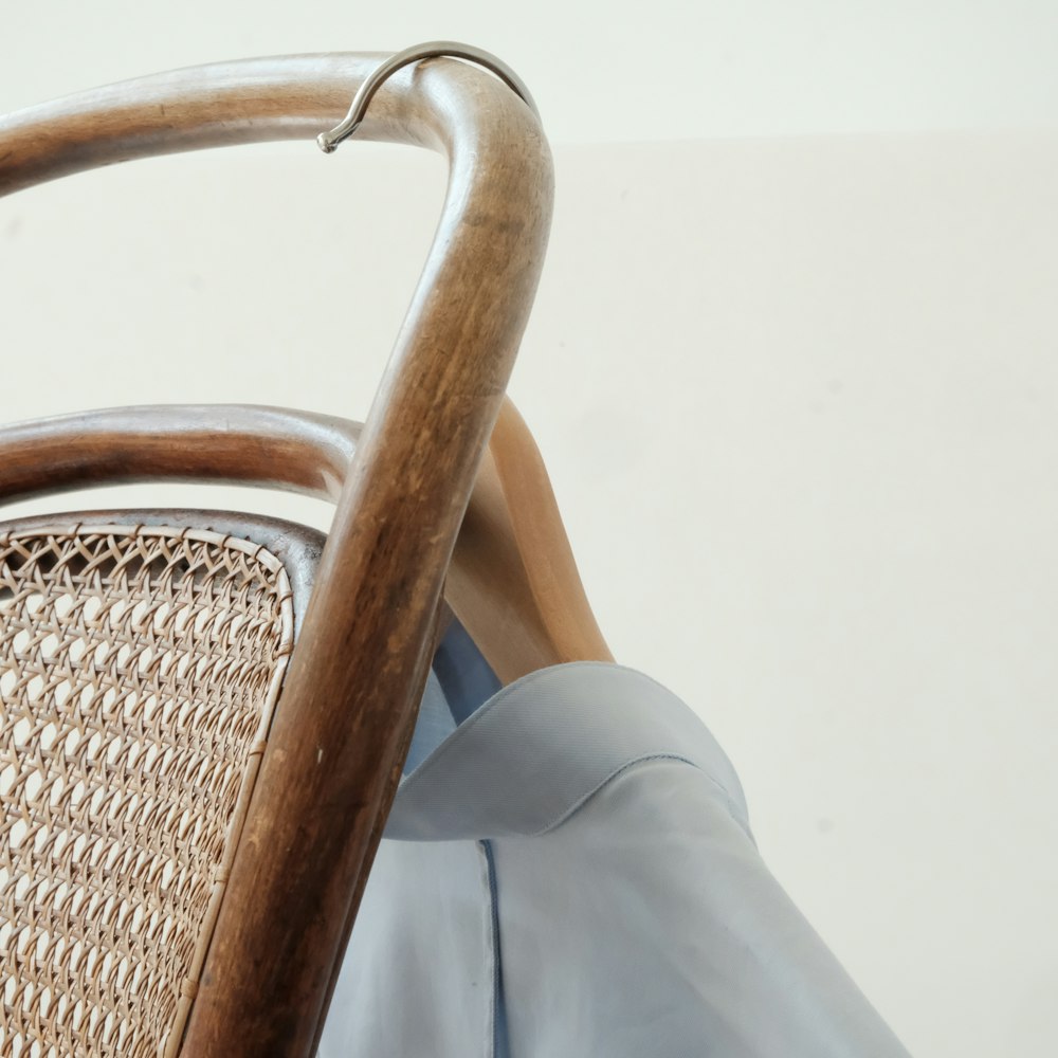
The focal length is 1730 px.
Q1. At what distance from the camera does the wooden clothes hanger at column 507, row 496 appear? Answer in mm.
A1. 451 mm.

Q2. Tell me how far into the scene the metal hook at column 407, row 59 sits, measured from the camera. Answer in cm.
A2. 38.3 cm.

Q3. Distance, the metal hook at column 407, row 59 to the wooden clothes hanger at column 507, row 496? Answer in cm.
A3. 11.9 cm.

